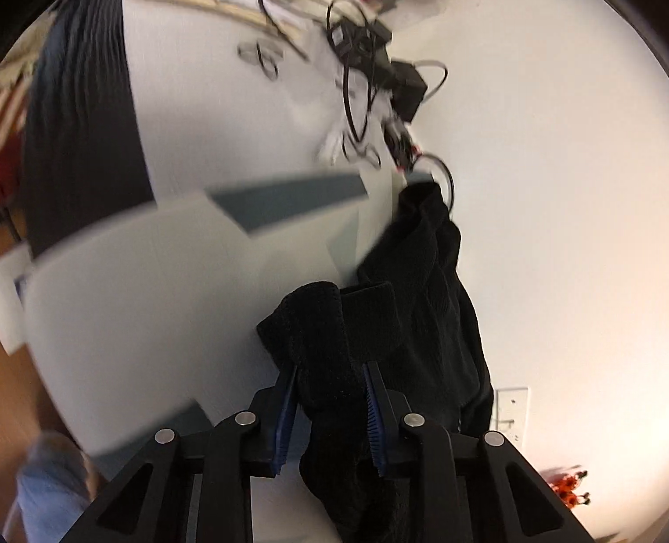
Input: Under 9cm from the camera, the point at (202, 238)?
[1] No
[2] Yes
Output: [1]
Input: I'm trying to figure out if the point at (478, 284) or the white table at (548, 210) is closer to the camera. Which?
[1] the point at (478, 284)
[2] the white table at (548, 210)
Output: [2]
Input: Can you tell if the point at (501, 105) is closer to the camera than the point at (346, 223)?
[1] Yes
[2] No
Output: [2]
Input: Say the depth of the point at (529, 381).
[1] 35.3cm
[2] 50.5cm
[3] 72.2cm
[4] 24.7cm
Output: [2]
